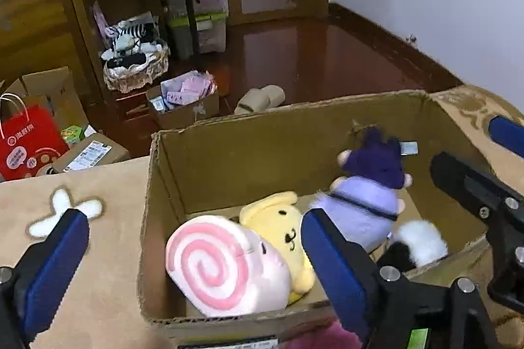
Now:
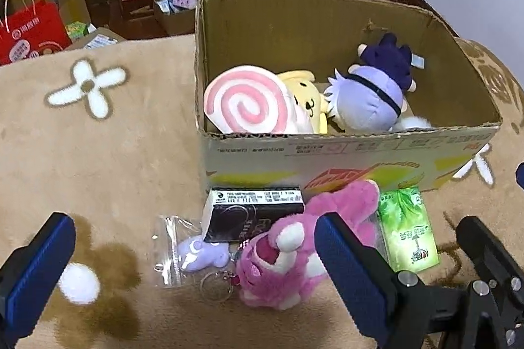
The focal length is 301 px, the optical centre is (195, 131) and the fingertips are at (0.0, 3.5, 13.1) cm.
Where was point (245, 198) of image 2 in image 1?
out of view
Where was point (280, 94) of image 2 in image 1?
[239, 251]
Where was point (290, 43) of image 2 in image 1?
[264, 165]
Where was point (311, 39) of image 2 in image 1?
[288, 156]
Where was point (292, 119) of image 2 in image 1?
[254, 277]
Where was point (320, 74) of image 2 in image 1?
[304, 190]
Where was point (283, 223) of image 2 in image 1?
out of view
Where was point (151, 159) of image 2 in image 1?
[127, 301]
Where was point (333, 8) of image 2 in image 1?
[309, 119]
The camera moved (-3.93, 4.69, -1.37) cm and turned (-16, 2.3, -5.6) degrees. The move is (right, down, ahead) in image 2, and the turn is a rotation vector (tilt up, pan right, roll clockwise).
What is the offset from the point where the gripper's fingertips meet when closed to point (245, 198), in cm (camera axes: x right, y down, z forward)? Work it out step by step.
Same point in image 1: out of view, so can't triangulate
Estimated depth: about 18.8 cm
Right of the camera = (x - centre x) * depth / focal length = (245 - 195) * 18.8 / 301 = 3.1 cm
Down from the camera = (y - centre y) * depth / focal length = (198 - 131) * 18.8 / 301 = 4.2 cm
Offset = (right, down, depth) - fingertips = (3.1, 4.2, 18.8) - (0.0, 3.5, 13.1) = (3.1, 0.7, 5.7) cm
Between the fingers? no
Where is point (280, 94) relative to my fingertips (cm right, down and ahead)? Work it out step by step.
Same point in image 1: (239, 251)
Lens distortion: too large to triangulate
Estimated depth: about 18.5 cm
Right of the camera: about 5.4 cm
Down from the camera: about -2.4 cm
Offset = (right, down, depth) - fingertips = (5.4, -2.4, 18.5) - (0.0, 3.5, 13.1) = (5.4, -5.9, 5.4) cm
Between the fingers? no
